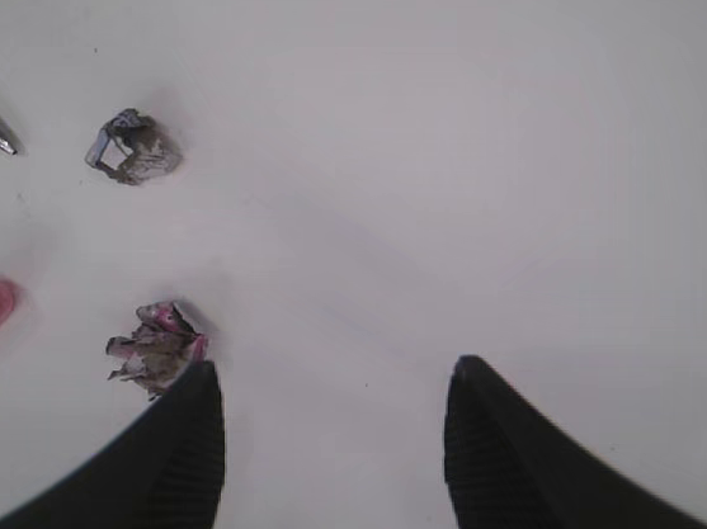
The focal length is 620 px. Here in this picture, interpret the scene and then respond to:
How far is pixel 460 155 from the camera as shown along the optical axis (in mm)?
303

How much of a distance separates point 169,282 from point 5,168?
0.093 meters

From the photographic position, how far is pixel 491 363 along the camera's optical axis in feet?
1.004

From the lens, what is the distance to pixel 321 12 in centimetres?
29.7

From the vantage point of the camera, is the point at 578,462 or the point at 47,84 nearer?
the point at 578,462

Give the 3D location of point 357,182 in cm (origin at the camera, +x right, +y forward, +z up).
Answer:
(0.2, 30.0, 4.0)

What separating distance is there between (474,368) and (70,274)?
23.7 centimetres

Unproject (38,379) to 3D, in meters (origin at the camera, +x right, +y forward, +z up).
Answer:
(-0.148, 0.292, -0.054)

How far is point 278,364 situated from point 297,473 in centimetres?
5.3

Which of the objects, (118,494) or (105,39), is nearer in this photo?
(118,494)

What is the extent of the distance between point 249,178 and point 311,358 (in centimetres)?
9.2

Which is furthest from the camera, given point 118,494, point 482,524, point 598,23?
point 598,23

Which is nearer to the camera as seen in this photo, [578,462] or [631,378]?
[578,462]

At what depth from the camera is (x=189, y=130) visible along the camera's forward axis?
0.965 ft

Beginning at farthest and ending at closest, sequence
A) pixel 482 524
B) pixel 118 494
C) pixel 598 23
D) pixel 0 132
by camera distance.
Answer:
pixel 598 23 → pixel 0 132 → pixel 482 524 → pixel 118 494

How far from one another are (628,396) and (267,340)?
0.178 m

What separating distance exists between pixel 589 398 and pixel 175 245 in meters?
0.213

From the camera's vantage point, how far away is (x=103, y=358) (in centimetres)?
29.4

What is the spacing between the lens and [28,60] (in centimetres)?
28.9

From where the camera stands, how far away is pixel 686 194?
311mm

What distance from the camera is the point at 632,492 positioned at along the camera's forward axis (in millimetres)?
76

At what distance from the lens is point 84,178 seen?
291 millimetres

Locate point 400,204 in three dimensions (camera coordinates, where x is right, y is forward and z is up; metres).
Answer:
(0.023, 0.301, 0.029)
